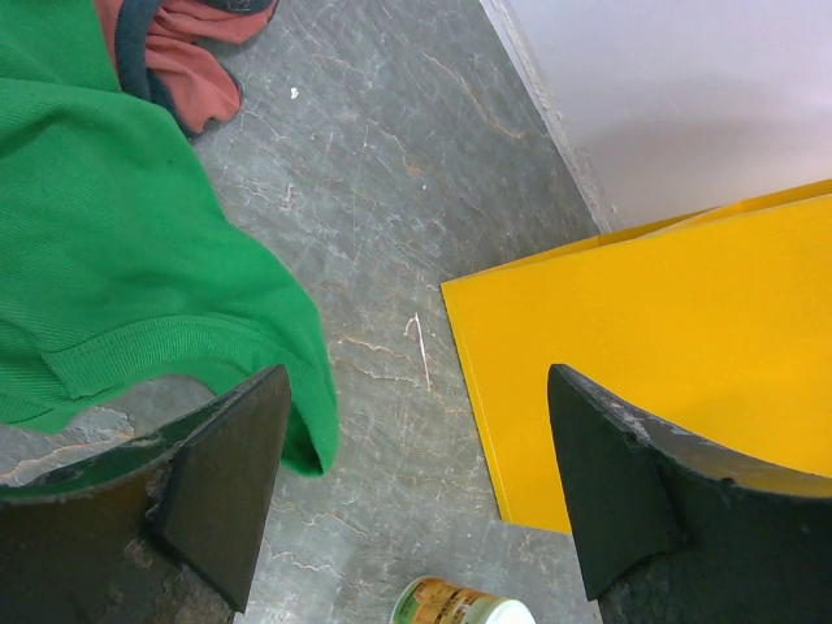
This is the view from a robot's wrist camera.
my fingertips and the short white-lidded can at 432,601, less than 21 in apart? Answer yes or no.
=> yes
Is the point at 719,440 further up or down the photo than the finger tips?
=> down
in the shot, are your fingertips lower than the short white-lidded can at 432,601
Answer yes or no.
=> no
